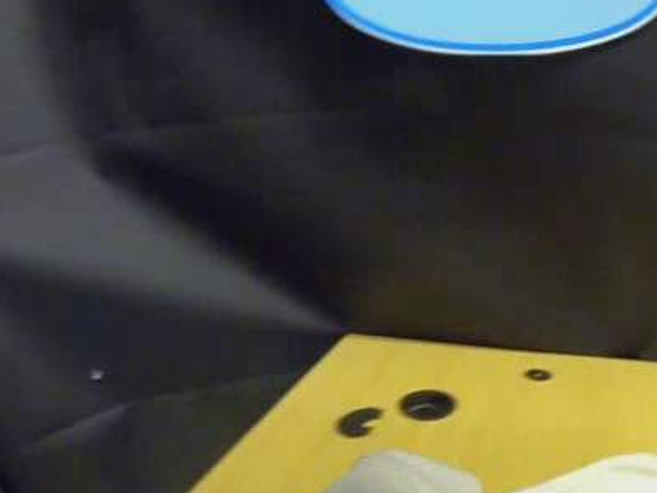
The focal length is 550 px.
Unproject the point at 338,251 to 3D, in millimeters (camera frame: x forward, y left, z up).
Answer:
(538, -10, -6)

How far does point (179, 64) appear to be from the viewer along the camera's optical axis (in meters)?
0.497

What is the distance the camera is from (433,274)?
513mm

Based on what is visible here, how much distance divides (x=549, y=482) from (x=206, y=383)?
1.345 ft

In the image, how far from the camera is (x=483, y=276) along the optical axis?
493 mm

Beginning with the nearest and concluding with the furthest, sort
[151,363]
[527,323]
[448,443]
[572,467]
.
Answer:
[572,467]
[448,443]
[527,323]
[151,363]

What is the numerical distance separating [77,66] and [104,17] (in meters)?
0.066

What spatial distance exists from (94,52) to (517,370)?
59.7 centimetres

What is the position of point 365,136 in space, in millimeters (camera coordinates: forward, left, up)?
(466, -28, 111)

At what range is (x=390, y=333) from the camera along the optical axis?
57.2 centimetres

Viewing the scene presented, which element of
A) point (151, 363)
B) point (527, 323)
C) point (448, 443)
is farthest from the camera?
point (151, 363)

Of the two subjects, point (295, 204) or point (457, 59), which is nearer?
point (457, 59)

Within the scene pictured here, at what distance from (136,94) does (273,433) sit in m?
0.406

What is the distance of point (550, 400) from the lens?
16.81 inches

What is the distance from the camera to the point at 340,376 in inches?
20.71

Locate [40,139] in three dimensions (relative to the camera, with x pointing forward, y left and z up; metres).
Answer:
(0.539, 0.334, 0.151)

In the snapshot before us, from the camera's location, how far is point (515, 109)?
1.325 ft

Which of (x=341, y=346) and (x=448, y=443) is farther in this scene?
(x=341, y=346)

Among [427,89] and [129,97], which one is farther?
[129,97]

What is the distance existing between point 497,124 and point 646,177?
0.437 ft

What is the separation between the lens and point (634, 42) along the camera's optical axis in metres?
0.340

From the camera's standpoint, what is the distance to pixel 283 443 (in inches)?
16.52

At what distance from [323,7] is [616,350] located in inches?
18.35
